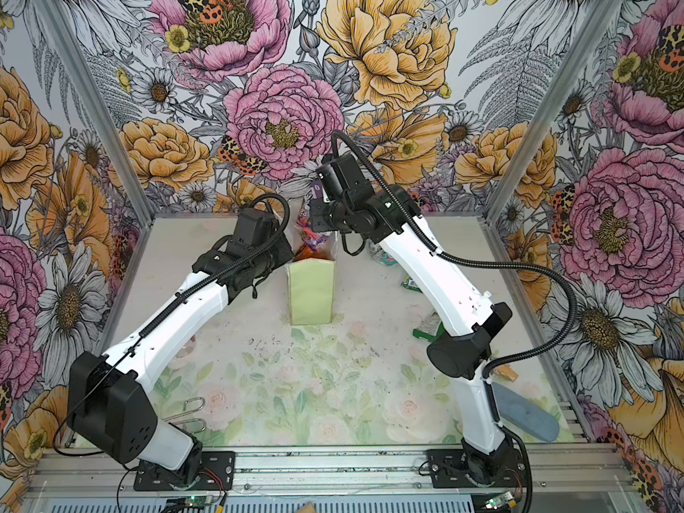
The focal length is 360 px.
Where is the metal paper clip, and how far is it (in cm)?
(175, 418), 82.6 cm
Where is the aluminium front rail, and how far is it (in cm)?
(410, 463), 78.8 cm
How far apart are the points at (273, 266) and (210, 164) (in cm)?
55.6
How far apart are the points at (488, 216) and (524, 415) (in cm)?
69.4
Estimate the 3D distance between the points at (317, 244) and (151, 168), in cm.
66.0
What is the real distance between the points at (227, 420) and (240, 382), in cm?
8.7
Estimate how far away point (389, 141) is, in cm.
106.6
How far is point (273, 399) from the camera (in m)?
0.851
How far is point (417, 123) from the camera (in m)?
1.017
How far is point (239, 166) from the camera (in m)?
1.123
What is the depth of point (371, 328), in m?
0.975
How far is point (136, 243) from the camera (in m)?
1.222
